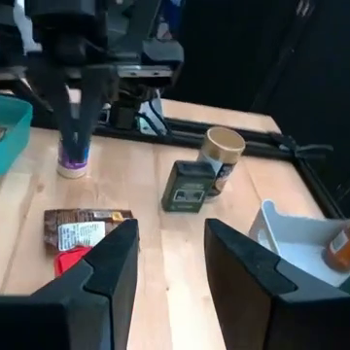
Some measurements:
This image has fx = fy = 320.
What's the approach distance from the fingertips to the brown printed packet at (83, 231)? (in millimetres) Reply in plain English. The fingertips would come level with the brown printed packet at (83, 231) after a forward move of 263 millimetres.
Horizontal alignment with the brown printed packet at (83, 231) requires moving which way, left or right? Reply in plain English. To center on the brown printed packet at (83, 231), the arm must translate left.
